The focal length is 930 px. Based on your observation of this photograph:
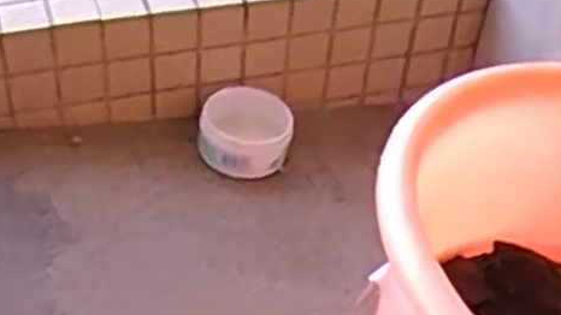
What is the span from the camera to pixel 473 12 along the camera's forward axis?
1.063 metres

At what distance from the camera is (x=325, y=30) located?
1.016 metres

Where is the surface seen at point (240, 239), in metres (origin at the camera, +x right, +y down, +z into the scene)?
(-0.040, 0.082, 0.922)

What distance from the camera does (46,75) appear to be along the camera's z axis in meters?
0.944

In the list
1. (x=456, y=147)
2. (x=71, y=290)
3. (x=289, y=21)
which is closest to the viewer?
(x=456, y=147)

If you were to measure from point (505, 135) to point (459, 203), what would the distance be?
0.229 feet

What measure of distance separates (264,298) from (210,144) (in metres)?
0.182

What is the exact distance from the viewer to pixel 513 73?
64.5 cm

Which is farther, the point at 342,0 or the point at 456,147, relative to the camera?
the point at 342,0

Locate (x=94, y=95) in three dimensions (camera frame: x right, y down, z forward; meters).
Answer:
(-0.198, -0.066, 0.979)

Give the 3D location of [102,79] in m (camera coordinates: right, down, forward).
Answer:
(-0.187, -0.082, 0.969)

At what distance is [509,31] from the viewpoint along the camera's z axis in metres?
1.035

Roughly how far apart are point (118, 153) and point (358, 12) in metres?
0.303

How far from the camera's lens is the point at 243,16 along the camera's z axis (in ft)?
3.166

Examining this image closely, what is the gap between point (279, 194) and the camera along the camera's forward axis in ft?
3.225

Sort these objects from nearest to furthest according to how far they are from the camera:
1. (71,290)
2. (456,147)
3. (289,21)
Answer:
(456,147)
(71,290)
(289,21)

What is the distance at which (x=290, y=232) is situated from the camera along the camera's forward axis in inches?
37.20

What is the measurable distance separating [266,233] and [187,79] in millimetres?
193

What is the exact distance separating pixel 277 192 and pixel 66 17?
0.283 meters

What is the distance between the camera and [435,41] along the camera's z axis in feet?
3.534

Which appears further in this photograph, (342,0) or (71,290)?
(342,0)

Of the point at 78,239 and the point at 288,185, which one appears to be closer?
the point at 78,239

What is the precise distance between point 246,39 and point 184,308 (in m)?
0.302
